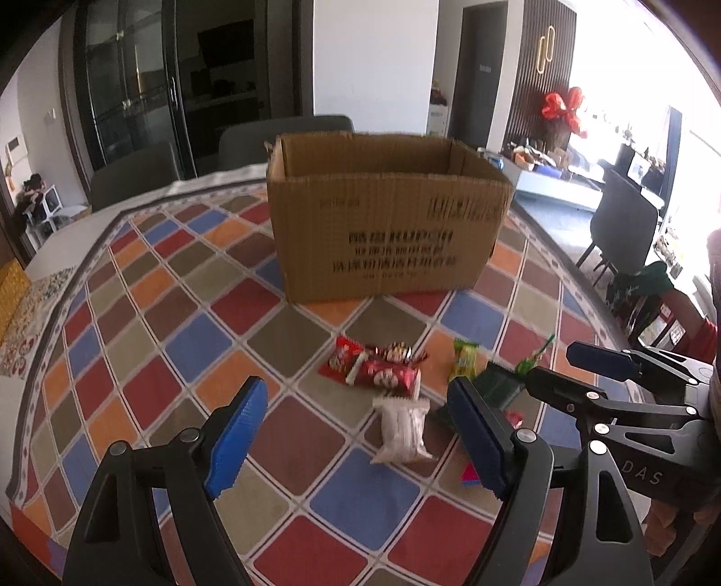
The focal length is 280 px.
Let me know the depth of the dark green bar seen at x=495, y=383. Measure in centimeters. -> 23 centimeters.
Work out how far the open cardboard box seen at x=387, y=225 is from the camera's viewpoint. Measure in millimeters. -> 236 millimeters.
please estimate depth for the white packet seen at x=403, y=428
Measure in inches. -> 8 inches.
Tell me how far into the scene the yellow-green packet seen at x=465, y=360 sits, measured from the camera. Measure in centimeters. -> 25 centimeters.
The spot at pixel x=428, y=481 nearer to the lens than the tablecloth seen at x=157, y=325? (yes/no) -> Yes.
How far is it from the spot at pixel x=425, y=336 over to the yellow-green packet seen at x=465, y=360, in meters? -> 0.05 meters.
